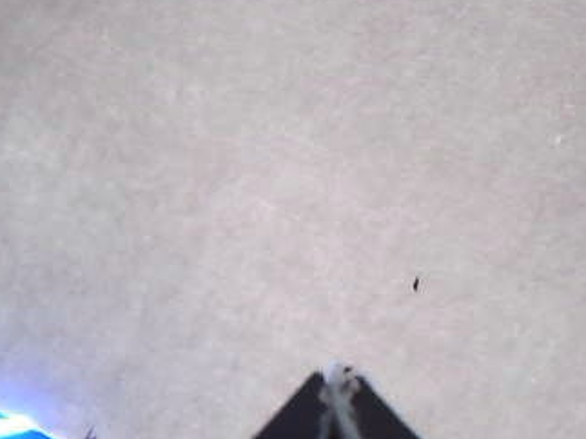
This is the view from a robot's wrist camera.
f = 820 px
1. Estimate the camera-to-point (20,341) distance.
0.382 metres
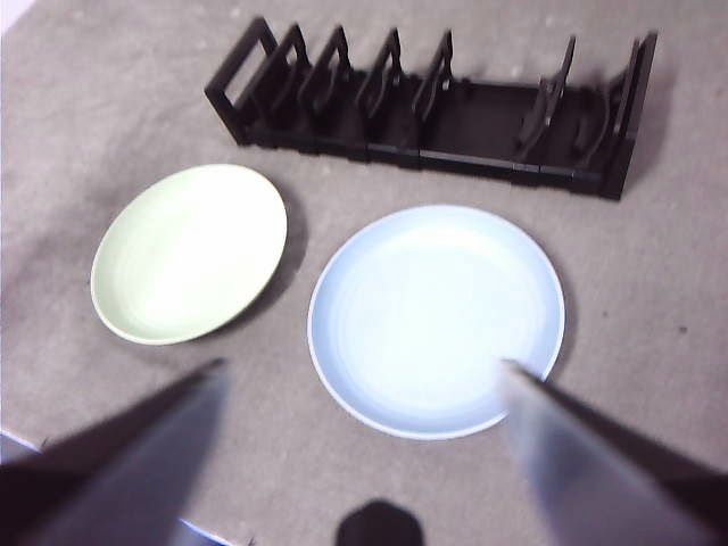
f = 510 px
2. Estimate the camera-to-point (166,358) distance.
0.465 metres
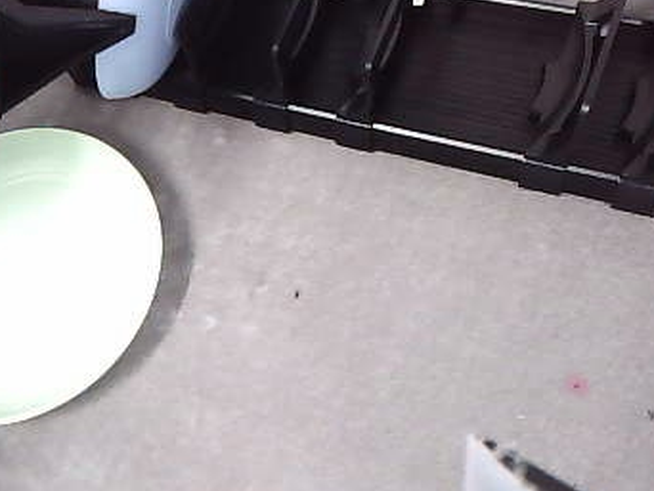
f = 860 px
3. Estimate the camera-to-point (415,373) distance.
0.475 metres
